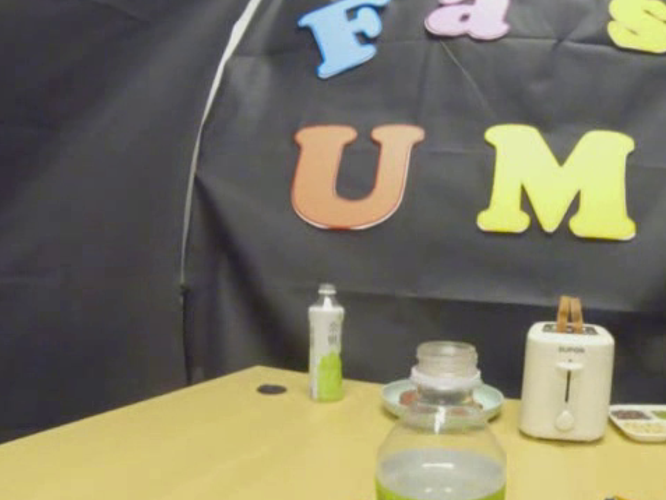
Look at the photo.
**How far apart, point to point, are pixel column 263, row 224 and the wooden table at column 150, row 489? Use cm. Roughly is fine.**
approx 76 cm

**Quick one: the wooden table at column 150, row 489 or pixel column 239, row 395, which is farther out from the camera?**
Farther: pixel column 239, row 395

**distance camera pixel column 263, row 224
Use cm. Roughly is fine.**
Pixel column 263, row 224 sits about 105 cm away.

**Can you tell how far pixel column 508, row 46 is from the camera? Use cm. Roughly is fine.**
97 cm, roughly.

